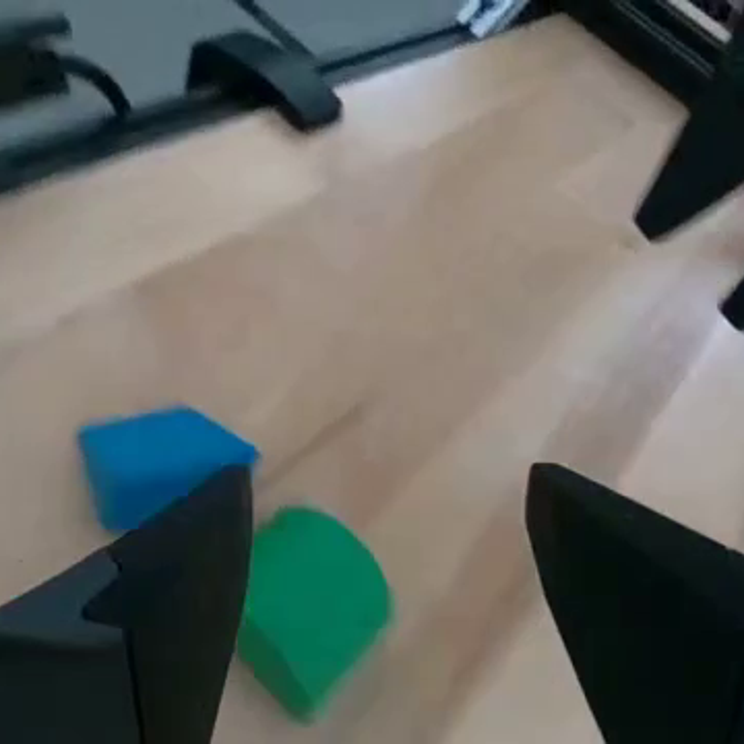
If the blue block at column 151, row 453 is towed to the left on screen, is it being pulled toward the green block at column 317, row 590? no
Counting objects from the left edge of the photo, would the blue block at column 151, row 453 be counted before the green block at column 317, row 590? yes
